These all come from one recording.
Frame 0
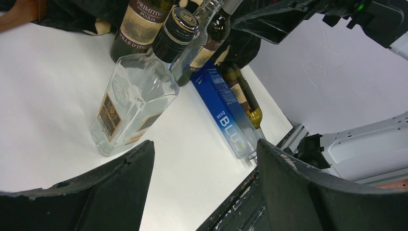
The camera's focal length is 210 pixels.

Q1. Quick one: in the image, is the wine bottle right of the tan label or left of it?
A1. Left.

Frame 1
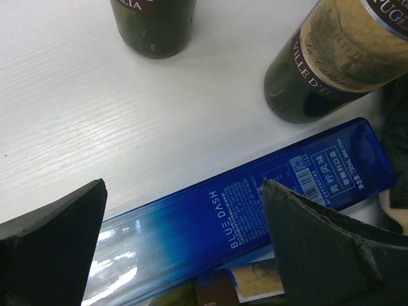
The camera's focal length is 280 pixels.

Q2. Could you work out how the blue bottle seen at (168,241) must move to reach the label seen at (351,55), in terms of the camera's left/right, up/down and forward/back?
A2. 0.108 m right, 0.118 m up and 0.035 m back.

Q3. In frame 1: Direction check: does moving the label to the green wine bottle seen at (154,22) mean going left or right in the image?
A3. Left.

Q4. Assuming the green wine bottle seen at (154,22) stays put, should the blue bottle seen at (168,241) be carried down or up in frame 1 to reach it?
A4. Up.

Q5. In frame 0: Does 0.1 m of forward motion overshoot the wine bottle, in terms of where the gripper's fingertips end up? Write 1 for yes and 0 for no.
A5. 0

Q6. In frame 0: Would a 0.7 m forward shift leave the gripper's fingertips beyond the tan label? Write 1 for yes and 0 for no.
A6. 1

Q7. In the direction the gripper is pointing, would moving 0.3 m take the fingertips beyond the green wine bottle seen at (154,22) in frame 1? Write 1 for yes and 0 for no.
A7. 1

